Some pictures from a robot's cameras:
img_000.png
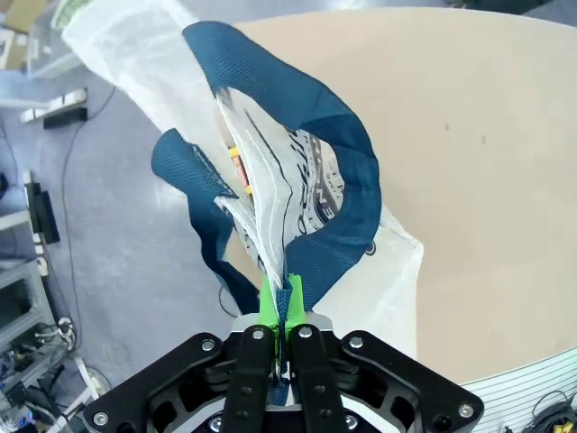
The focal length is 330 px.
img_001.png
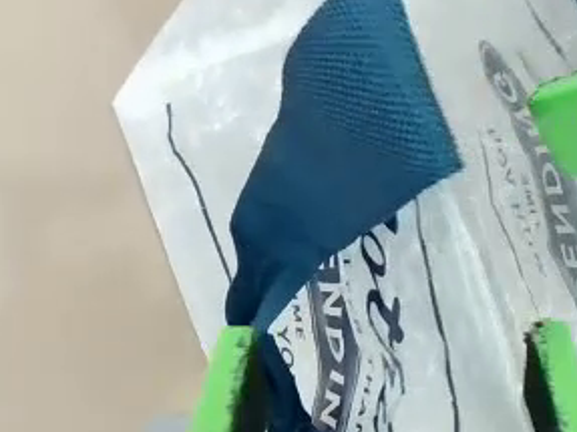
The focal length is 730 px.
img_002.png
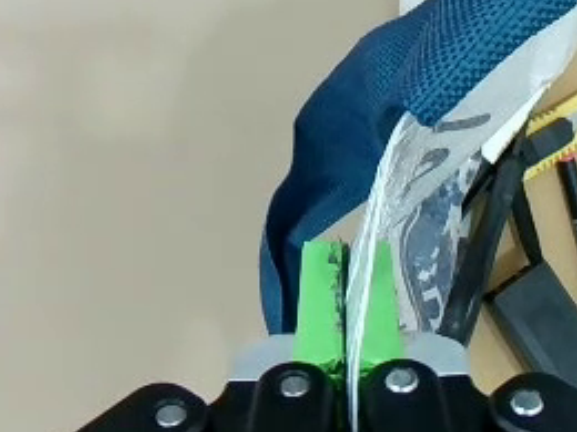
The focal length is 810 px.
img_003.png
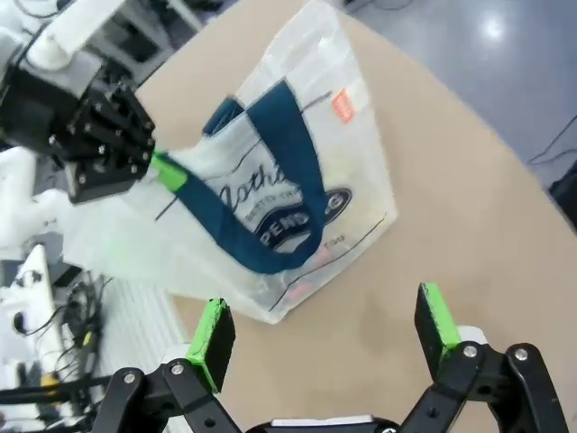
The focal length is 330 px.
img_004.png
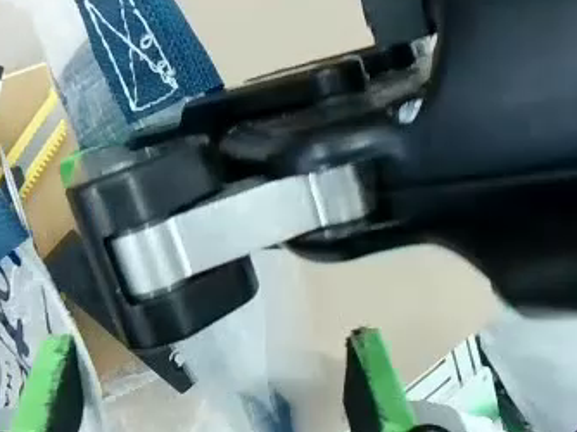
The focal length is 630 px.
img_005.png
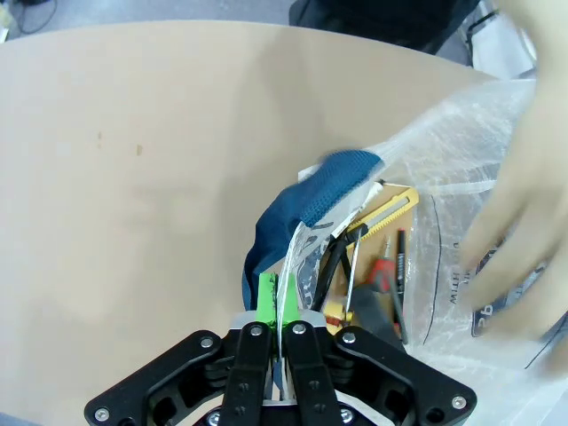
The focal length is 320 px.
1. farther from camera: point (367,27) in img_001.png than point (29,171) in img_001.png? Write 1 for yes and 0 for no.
0
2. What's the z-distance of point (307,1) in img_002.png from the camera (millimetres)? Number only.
379
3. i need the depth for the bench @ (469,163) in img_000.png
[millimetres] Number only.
389
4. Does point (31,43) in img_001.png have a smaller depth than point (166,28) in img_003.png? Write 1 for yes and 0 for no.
1
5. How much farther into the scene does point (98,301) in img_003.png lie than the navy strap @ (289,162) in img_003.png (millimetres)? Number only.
564
